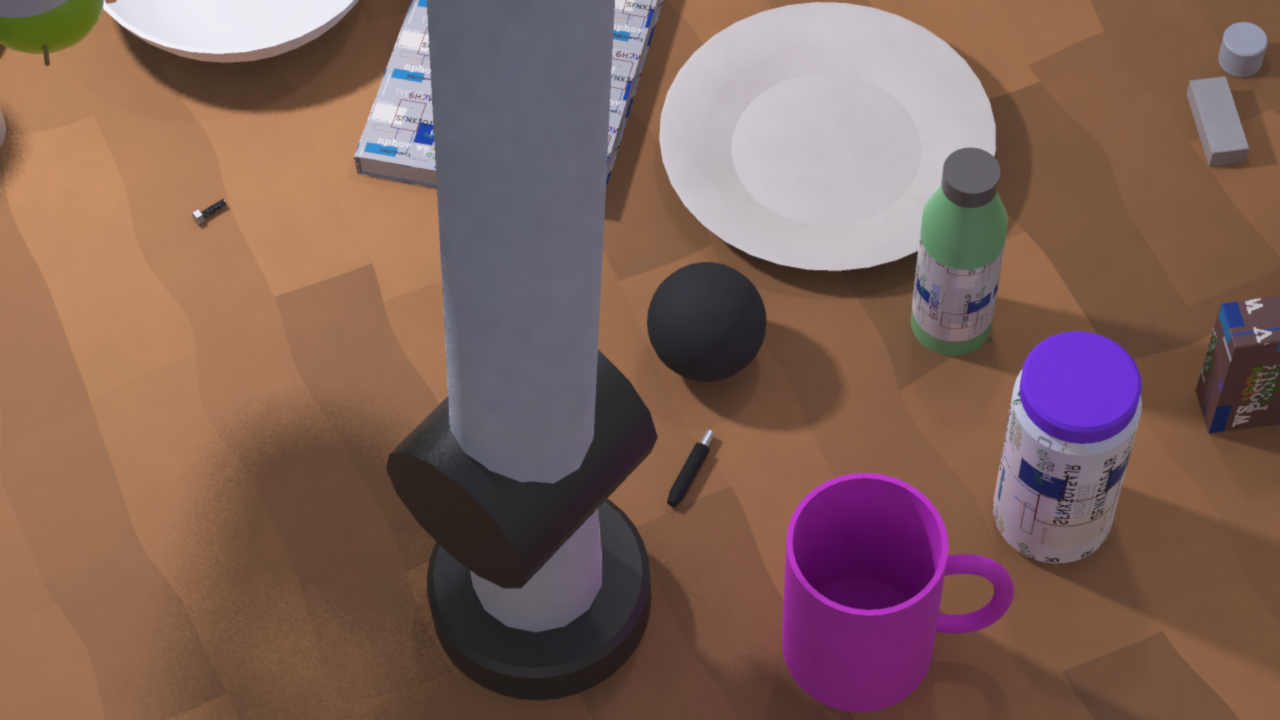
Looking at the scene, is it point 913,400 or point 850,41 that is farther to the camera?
point 850,41

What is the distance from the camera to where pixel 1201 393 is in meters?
1.45

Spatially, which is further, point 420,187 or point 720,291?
point 420,187

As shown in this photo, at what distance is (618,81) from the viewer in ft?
5.13

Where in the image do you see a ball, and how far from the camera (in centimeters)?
[706,321], 141.8 centimeters

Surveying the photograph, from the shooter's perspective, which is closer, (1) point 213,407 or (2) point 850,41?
(1) point 213,407

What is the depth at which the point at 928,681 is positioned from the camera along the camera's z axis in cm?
136.7

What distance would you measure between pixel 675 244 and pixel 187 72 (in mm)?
327

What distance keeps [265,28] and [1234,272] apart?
1.984ft

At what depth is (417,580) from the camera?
1.41 m

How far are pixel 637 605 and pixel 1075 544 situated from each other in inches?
9.25

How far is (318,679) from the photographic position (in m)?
1.38

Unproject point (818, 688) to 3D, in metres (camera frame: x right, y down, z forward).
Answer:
(0.093, 0.170, 1.350)

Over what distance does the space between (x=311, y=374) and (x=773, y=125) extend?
0.32 metres

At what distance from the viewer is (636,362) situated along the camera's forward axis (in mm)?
1478

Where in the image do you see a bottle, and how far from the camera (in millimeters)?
(960, 255), 1390 millimeters

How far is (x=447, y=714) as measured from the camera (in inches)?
53.72

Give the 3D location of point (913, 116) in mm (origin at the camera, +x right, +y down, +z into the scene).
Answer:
(164, -146, 1560)

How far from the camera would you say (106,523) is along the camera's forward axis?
1.43 m
